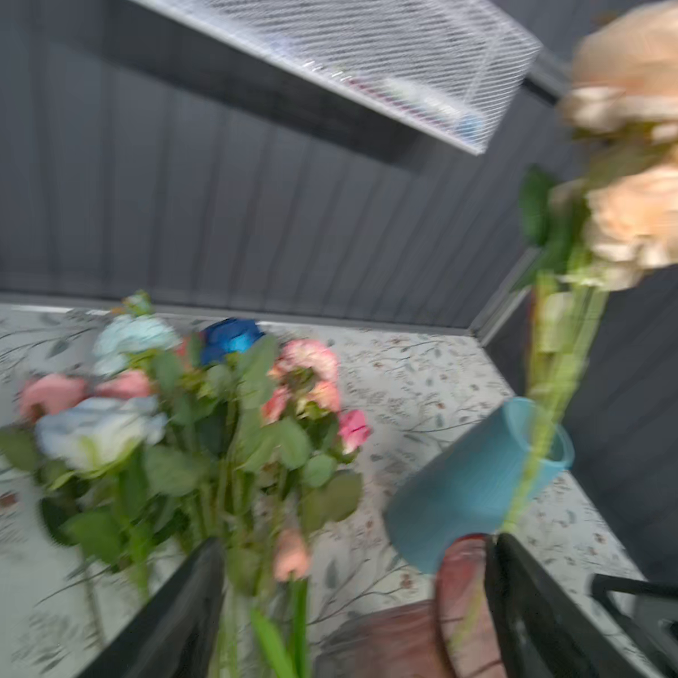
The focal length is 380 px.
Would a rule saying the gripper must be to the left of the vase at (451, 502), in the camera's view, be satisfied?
yes
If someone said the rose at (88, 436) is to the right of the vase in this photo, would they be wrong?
yes
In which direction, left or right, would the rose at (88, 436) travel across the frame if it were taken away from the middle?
left
